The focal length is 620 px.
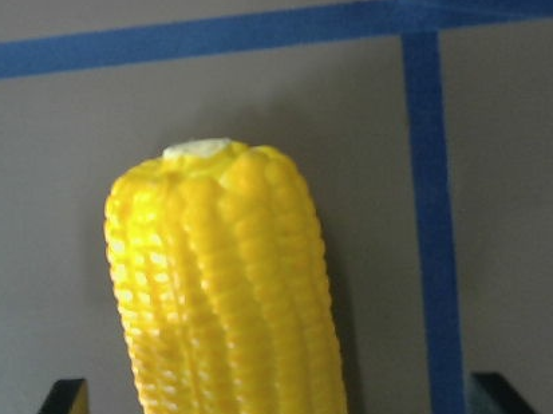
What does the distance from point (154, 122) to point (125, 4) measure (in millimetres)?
32

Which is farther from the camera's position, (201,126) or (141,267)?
(201,126)

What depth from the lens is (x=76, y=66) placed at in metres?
0.16

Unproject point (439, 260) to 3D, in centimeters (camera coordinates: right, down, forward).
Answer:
(4.5, 1.5, 17.9)

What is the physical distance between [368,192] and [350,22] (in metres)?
0.05

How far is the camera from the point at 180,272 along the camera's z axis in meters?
0.13

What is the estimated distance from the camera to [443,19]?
165 mm

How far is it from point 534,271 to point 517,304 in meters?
0.01

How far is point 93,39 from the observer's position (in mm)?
161

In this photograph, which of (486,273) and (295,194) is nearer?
(295,194)

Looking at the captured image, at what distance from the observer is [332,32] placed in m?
0.16

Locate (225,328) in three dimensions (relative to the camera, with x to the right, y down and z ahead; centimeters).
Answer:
(-1.1, 2.6, 13.4)

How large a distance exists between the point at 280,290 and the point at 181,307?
2.2cm

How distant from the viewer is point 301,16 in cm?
16.3

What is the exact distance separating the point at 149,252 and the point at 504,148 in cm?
10.1

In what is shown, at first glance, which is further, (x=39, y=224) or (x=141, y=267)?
(x=39, y=224)

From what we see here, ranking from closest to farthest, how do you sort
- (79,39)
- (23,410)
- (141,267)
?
(141,267), (79,39), (23,410)

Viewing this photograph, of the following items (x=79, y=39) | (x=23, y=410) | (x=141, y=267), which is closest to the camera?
(x=141, y=267)

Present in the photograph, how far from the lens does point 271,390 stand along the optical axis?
139 mm

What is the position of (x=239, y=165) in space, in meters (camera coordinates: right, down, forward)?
(-0.008, -0.009, 0.135)

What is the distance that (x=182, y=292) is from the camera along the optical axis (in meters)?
0.13

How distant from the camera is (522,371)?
187mm

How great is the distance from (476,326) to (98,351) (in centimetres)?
10.8
